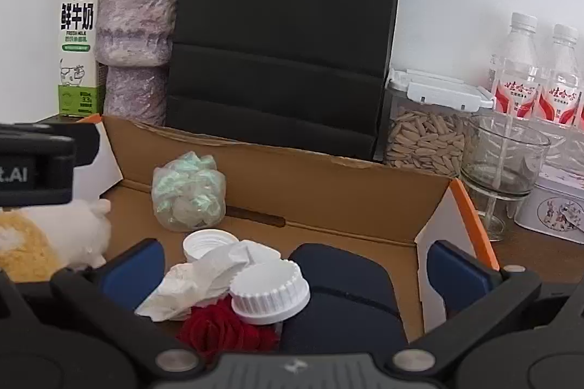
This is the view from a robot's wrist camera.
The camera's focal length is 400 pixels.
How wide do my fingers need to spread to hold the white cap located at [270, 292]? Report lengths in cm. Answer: I'd put it at 3.9 cm.
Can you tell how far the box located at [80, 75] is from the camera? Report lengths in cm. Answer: 53.5 cm or so.
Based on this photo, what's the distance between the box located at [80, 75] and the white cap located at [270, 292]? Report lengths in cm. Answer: Around 50.2 cm, point to point.
